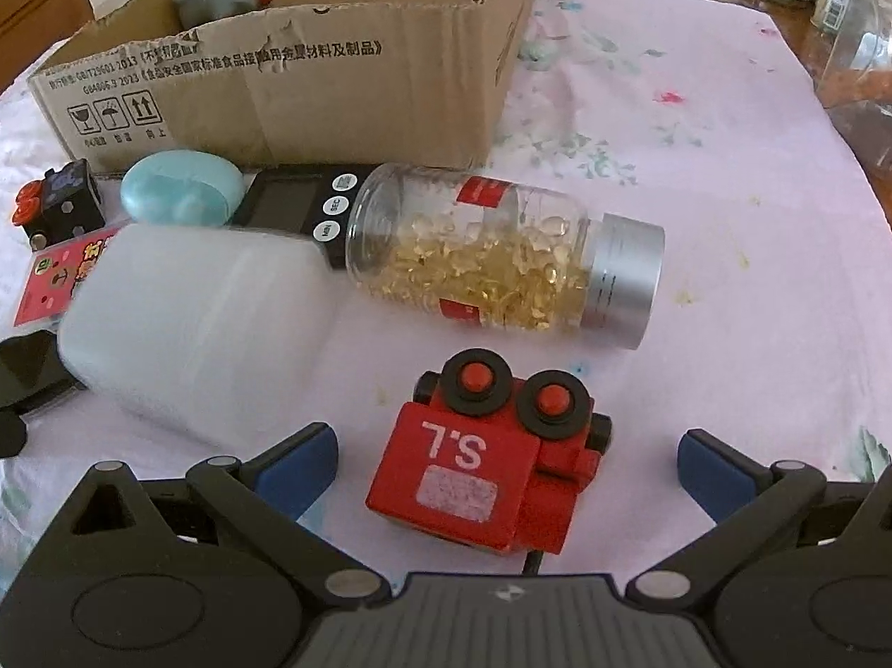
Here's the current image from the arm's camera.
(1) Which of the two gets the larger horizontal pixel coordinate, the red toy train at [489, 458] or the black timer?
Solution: the red toy train
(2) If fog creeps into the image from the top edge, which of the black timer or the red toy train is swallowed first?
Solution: the black timer
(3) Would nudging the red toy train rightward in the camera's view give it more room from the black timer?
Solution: yes
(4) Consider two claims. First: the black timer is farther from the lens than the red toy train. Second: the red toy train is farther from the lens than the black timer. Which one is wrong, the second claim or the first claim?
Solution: the second claim
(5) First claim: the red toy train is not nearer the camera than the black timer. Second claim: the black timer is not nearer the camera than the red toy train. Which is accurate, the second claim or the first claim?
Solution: the second claim
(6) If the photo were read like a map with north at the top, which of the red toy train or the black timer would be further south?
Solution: the red toy train
